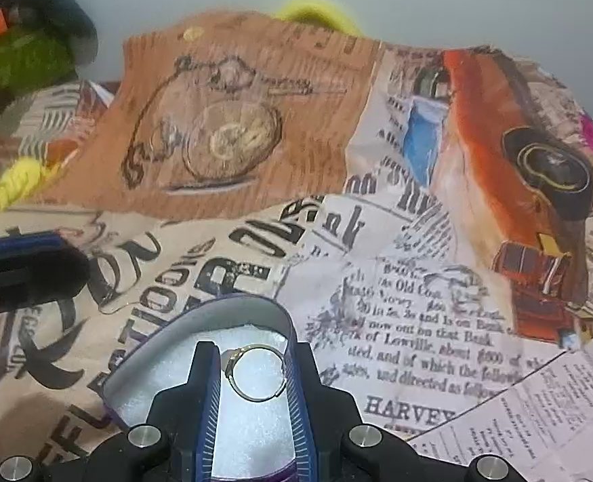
Input: What is the direct line distance between the spot at (222, 86) and the heart box seen at (152, 369), in centimetres? Format: JSON
Output: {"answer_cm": 43.2}
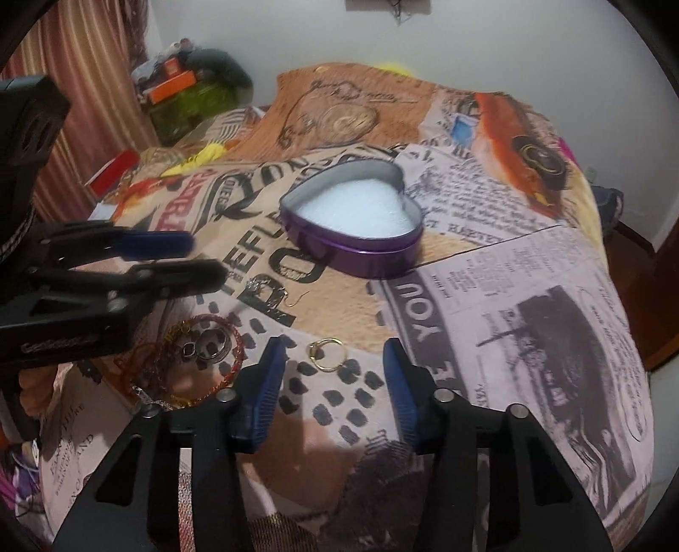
Input: What is the direct line distance between the spot at (341, 293) and the spot at (340, 178), in centimetres? Format: JSON
Output: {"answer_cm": 10.0}
